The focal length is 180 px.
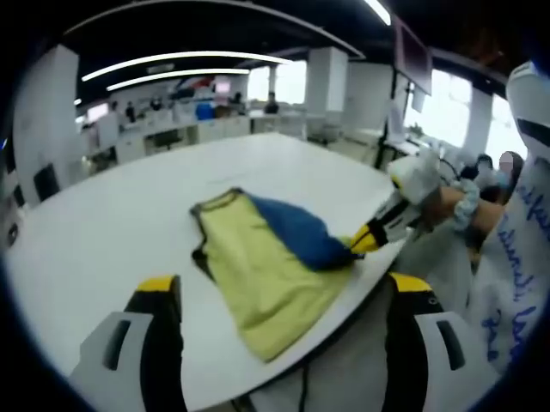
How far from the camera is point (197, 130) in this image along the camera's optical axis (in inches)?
83.89

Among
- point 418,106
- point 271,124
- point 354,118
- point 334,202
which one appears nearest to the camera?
point 334,202

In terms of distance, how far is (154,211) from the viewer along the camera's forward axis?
44.6cm

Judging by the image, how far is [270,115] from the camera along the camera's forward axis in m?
2.68

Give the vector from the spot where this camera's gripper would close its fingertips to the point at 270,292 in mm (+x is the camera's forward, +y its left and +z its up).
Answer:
(153, 17, -99)

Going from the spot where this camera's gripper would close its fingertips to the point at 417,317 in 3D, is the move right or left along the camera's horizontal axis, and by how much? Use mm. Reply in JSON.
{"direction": "right", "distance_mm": 59}

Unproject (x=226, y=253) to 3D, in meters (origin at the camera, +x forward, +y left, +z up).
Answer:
(0.323, 0.105, -0.097)

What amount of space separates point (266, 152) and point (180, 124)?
1811 millimetres

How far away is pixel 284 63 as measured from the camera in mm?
4483

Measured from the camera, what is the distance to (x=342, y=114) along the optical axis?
4.35 meters

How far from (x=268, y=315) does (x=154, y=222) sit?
0.39m

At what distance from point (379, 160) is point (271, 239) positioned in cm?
94.0

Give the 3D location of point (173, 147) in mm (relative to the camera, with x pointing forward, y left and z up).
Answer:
(2737, 1941, 975)

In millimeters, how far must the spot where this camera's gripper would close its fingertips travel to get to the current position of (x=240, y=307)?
182

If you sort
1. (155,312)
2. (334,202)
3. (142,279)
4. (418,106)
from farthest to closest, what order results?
1. (418,106)
2. (334,202)
3. (142,279)
4. (155,312)

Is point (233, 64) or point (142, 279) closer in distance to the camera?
point (142, 279)

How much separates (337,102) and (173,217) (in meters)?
4.53

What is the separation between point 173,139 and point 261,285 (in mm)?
3291

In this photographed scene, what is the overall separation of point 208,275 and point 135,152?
2.27 meters

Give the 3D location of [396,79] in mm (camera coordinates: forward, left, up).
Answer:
(746, -681, 732)

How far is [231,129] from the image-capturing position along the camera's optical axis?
2.37m

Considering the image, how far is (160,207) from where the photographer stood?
1.533 feet

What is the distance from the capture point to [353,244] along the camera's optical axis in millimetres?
295

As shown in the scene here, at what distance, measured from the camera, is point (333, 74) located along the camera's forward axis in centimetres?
338.6

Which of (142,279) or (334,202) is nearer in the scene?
(142,279)

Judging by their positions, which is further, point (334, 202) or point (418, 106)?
point (418, 106)

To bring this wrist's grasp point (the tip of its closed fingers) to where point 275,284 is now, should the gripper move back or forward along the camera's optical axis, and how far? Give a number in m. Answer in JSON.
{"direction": "forward", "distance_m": 0.170}
